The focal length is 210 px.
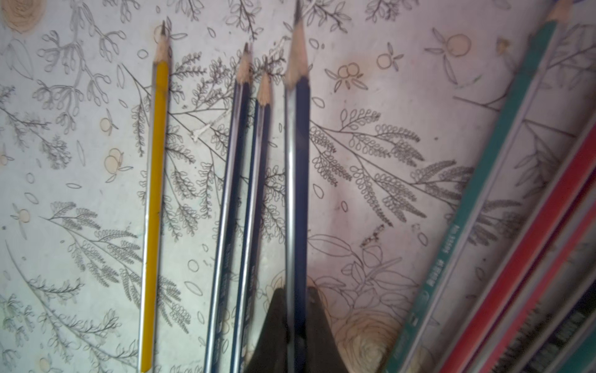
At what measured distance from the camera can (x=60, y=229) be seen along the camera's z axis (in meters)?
0.12

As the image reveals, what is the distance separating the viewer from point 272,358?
0.197 ft

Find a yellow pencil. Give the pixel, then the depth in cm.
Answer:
(155, 193), 10.6 cm

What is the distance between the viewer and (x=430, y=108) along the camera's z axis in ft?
0.28

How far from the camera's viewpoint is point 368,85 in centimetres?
8.9

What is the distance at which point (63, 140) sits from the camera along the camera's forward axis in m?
0.12

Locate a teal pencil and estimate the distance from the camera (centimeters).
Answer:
[489,181], 8.1 centimeters

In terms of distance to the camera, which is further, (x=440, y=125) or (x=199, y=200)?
(x=199, y=200)

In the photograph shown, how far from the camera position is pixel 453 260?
3.21 inches

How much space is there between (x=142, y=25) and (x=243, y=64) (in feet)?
0.20

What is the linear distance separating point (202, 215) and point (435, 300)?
11.0 cm

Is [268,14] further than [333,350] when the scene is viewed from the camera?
Yes

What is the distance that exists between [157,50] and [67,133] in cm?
7.5

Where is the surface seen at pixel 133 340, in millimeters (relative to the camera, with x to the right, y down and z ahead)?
(-92, 84, 120)

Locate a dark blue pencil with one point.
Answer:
(297, 181)

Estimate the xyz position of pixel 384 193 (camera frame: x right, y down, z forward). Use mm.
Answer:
(39, 4, 90)

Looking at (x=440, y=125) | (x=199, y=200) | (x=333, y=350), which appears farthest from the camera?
(x=199, y=200)

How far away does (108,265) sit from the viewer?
0.12m

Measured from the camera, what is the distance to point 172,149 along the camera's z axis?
10.8cm

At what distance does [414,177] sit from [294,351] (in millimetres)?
77
